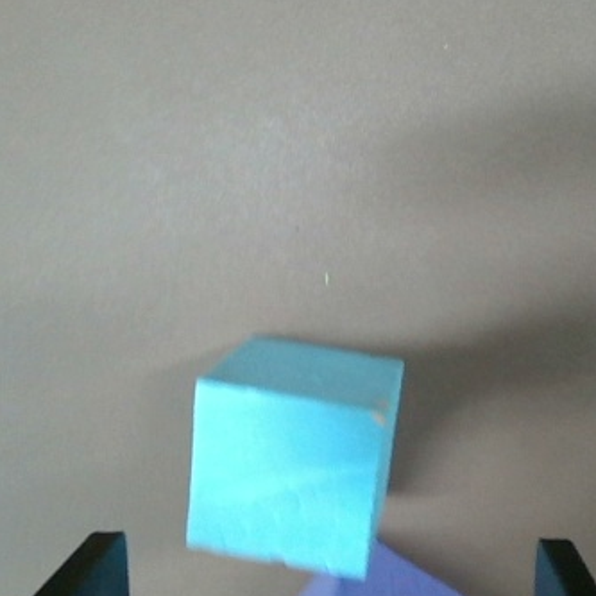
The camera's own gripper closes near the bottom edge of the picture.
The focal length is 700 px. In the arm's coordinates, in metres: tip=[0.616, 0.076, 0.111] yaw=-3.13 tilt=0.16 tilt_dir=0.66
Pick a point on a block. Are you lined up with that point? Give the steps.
Block: at (292, 428)
Going straight down, the gripper lands at: (366, 476)
Error right in the picture ≈ -0.023 m
Error up in the picture ≈ 0.015 m
Picture right, in the arm's axes = (cos(yaw), sin(yaw)) = (cos(-3.13), sin(-3.13)) = (-1.000, -0.012)
Picture up, in the arm's axes = (-sin(yaw), cos(yaw)) = (0.012, -1.000)
Move = error right * picture right + error up * picture up = -0.023 * (-1.000, -0.012) + 0.015 * (0.012, -1.000) = (0.023, -0.015) m
Goal = tip + move = (0.616, 0.076) + (0.023, -0.015) = (0.639, 0.061) m
Distance to move = sqrt(0.023^2 + (-0.015)^2) = 0.027 m
Lined up (within 0.02 m)? 0.027 >= 0.02, so no
